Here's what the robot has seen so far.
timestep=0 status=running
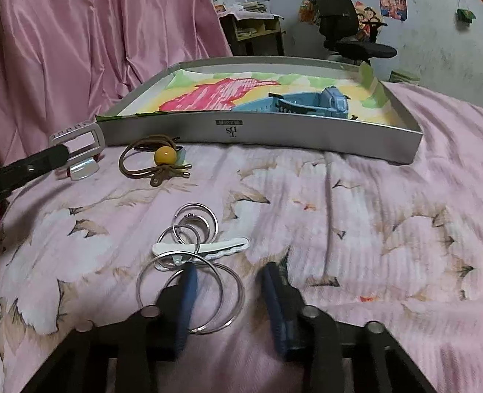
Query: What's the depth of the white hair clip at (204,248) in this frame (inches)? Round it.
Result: Approximately 5 inches.
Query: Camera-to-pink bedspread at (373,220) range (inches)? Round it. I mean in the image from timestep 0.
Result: It's 5 inches away.
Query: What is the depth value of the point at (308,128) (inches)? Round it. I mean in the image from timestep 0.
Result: I'd say 7 inches.
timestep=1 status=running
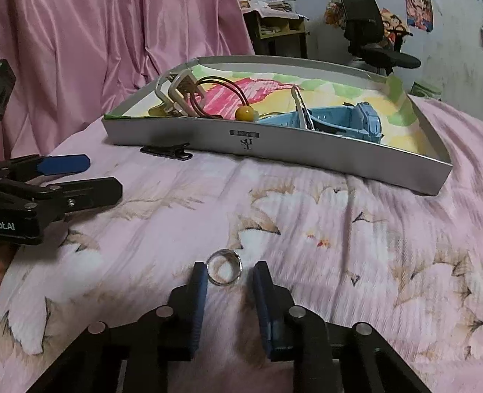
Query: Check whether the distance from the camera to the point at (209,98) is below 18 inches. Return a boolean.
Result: true
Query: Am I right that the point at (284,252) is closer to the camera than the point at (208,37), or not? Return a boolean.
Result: true
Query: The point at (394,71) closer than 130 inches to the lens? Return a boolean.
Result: true
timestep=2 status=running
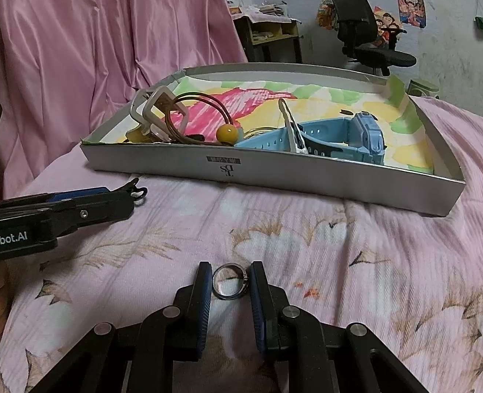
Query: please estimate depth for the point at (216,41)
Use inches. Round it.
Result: Close to 32 inches.
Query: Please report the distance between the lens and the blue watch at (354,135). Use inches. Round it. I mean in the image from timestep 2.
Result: Close to 6 inches.
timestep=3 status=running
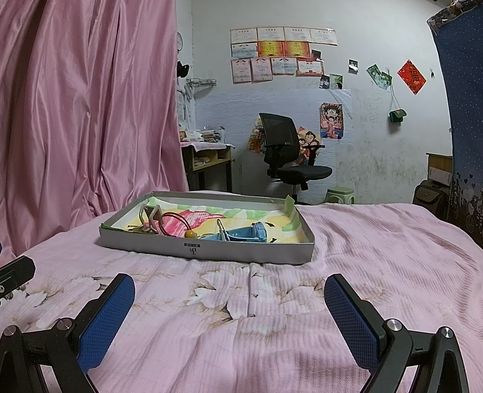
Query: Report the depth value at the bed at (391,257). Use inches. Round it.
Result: Estimated at 12 inches.
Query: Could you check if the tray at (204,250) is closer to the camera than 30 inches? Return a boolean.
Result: true
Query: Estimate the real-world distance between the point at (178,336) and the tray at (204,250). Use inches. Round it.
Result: About 6 inches apart.
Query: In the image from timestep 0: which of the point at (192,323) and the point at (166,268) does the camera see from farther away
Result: That would be the point at (166,268).
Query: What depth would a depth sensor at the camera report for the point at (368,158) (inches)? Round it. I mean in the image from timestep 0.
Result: I'd estimate 7 inches.
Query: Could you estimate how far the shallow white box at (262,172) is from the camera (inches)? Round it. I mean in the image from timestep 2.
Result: Somewhere near 6 inches.
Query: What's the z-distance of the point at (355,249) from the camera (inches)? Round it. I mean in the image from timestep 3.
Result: About 13 inches.
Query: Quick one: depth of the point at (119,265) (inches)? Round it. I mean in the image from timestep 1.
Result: Approximately 4 inches.
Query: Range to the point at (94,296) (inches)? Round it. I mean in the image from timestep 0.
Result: It's roughly 4 inches from the lens.
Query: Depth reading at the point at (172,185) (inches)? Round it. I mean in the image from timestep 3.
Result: That's 45 inches.
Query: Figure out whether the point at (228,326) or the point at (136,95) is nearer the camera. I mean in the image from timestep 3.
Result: The point at (228,326) is nearer the lens.
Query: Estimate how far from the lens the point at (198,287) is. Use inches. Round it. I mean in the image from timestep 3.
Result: Roughly 10 inches.
